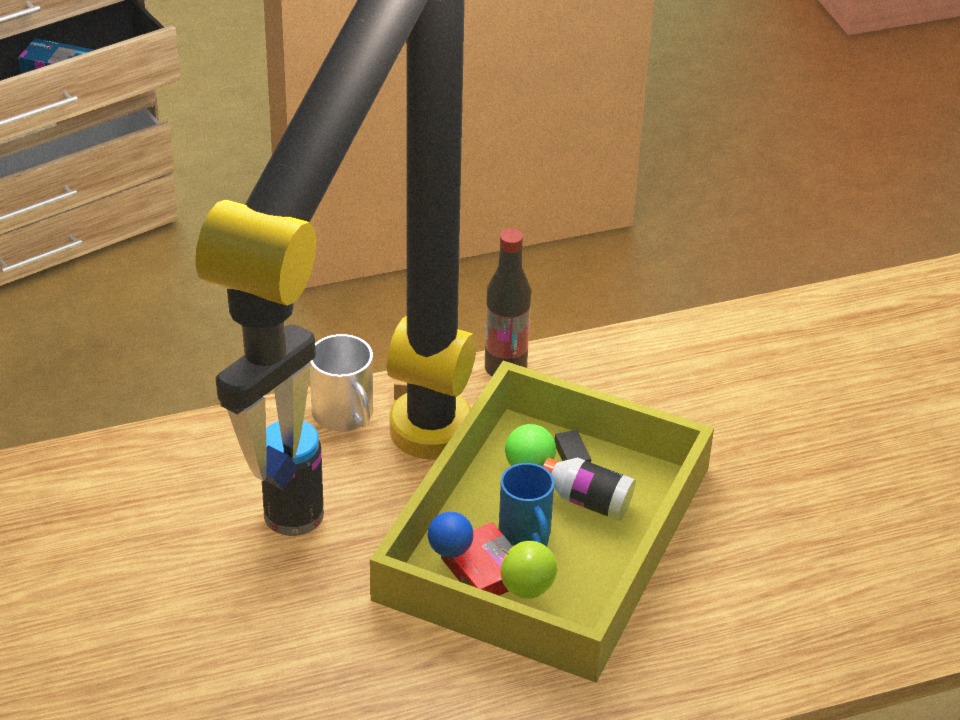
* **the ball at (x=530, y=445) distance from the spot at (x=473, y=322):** 1.34 m
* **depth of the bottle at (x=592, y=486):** 2.56 m
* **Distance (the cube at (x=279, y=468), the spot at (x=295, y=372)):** 0.12 m
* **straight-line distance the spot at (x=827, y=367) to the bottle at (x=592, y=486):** 0.46 m
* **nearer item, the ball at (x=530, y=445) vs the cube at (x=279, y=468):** the cube
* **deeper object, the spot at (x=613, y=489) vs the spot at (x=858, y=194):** the spot at (x=858, y=194)
